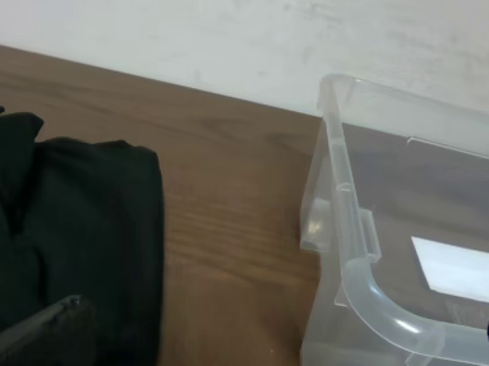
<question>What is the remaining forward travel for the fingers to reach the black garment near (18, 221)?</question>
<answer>133 millimetres</answer>
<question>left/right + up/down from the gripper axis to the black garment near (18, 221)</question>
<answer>156 millimetres left and 62 millimetres down</answer>
